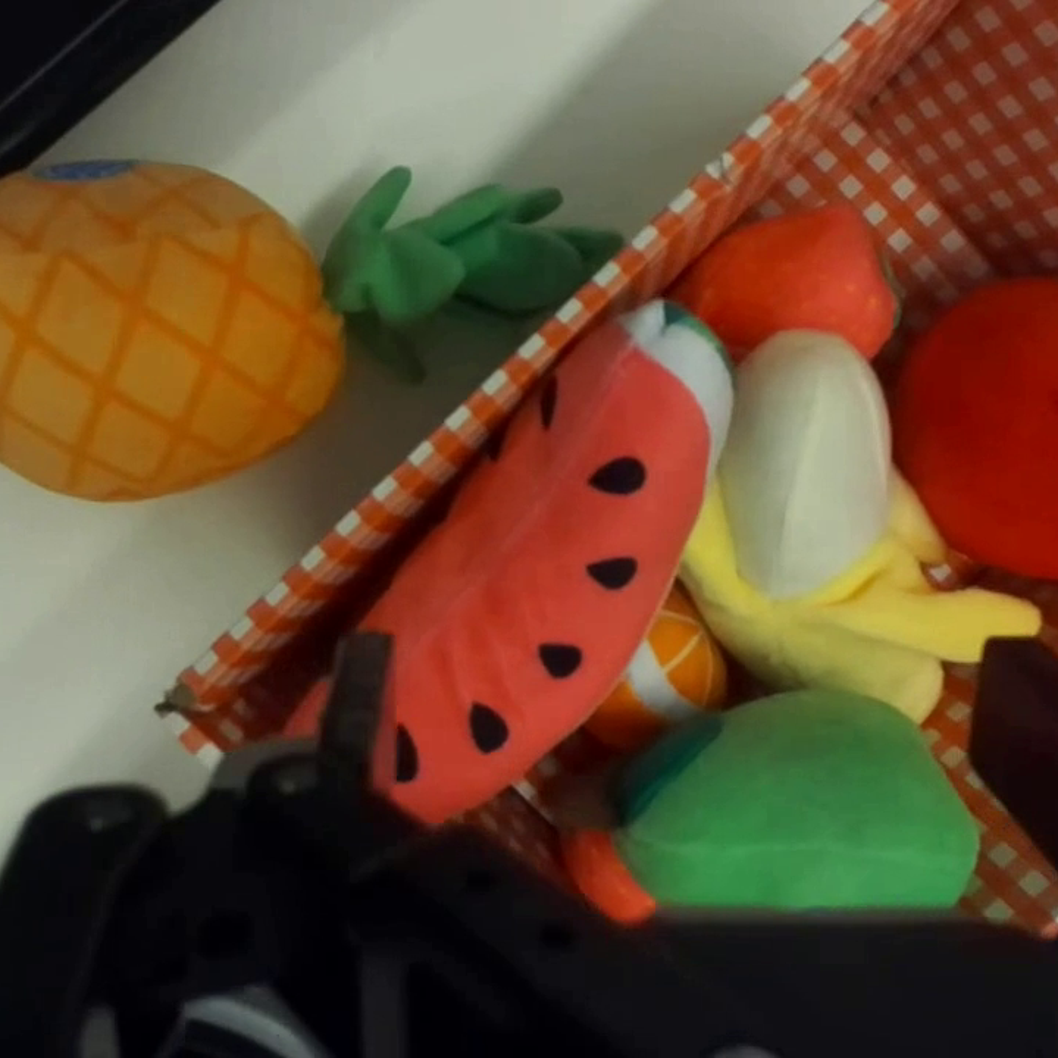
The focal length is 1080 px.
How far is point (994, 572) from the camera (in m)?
0.307
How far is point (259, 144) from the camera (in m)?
0.305
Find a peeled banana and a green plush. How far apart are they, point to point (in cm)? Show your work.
Peeled banana: at (807, 457), depth ≈ 23.8 cm
Green plush: at (807, 808), depth ≈ 24.0 cm
Offset in the image plane ≈ 7.8 cm
Depth offset = 24.0 − 23.8 = 0.2 cm
Total distance = √(offset in the image plane² + depth offset²) = √(7.8² + 0.2²) = 7.8 cm
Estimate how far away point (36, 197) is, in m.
0.241
